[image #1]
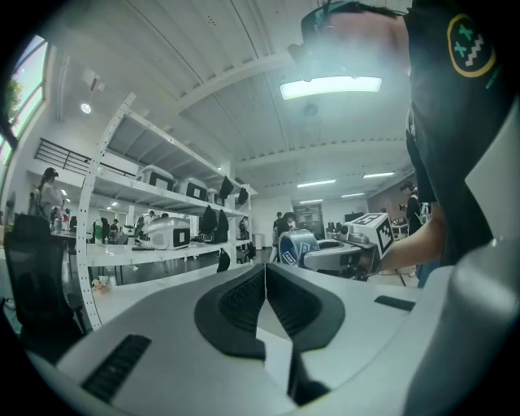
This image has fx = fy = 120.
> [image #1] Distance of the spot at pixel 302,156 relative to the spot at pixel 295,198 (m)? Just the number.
3.2
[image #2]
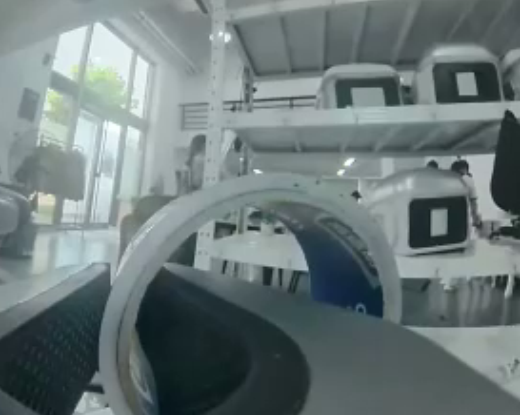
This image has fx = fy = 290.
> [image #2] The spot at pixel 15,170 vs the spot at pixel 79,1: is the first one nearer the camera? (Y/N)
N
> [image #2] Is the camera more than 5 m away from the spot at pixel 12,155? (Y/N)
N
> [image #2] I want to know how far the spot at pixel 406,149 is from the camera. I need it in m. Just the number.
1.4
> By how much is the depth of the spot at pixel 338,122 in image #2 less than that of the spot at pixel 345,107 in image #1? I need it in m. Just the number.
0.5
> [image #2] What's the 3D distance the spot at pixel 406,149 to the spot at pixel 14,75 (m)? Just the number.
4.2
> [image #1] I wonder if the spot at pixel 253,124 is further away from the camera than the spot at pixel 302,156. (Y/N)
N
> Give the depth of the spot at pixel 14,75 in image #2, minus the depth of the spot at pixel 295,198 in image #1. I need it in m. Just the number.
-3.1
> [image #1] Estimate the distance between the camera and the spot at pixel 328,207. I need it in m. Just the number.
6.1
